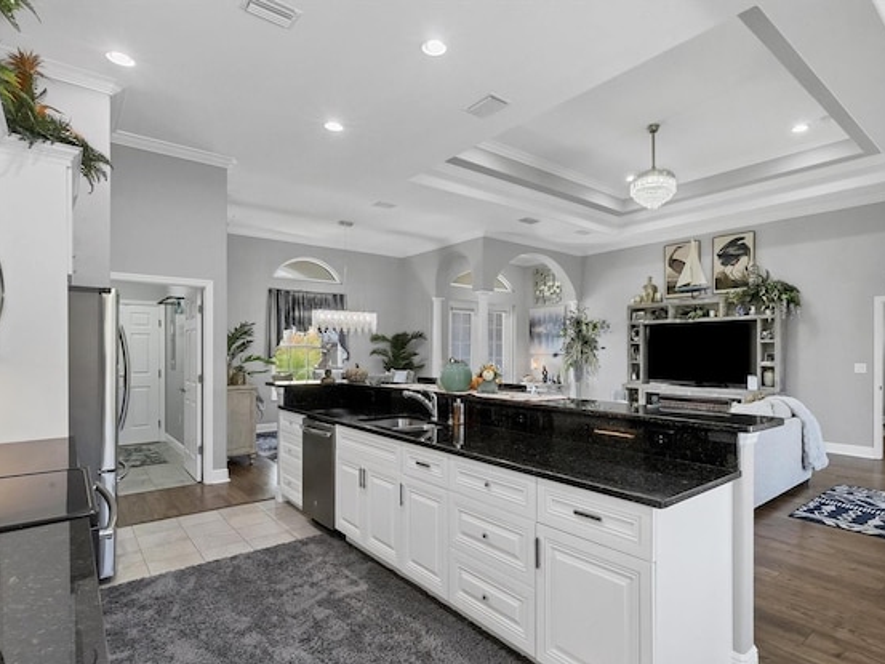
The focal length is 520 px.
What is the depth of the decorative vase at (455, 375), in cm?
353.7
